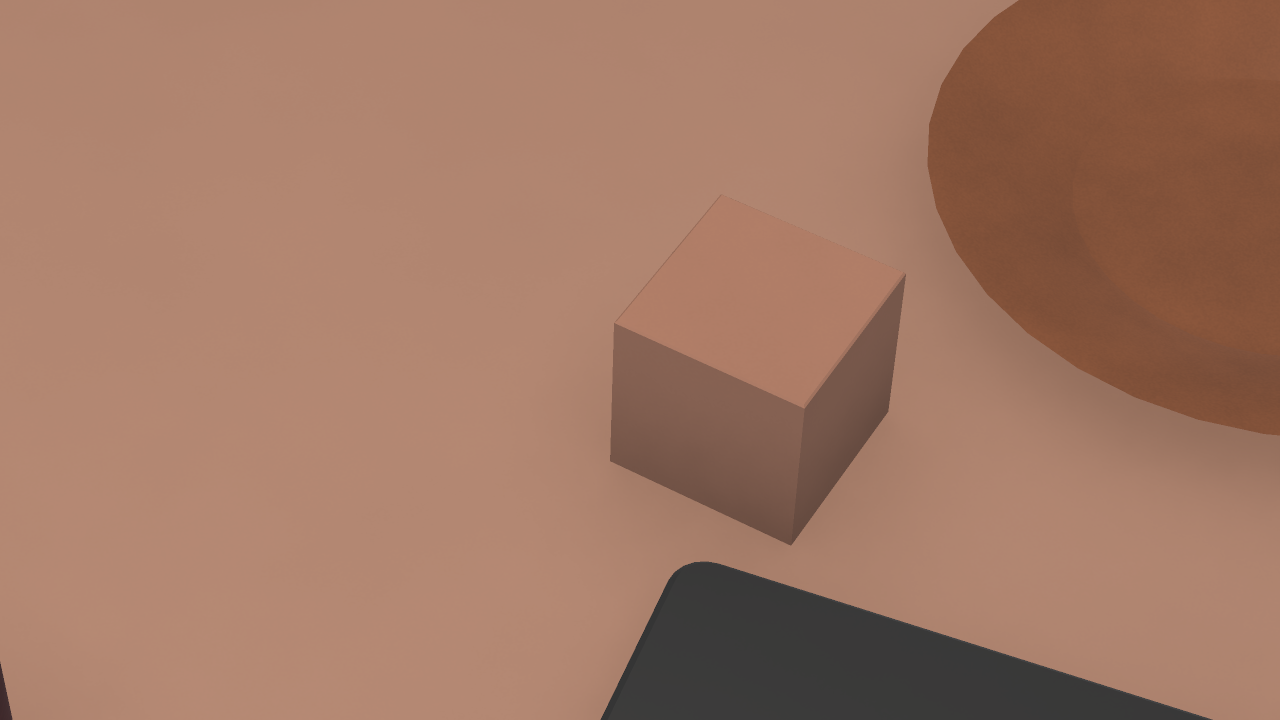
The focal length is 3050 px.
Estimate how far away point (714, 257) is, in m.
0.726
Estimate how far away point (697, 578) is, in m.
0.710
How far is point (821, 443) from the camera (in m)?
0.719
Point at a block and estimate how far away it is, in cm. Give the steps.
Position in the image: (754, 367)
Edges: (690, 497), (813, 234)
Size in pixels = sqrt((813 - 690)^2 + (497 - 234)^2) = 290 px
Actual size: about 7.0 cm
Distance = focal length * actual size / size in pixels = 3050 * 7.0 / 290 = 73.6 cm
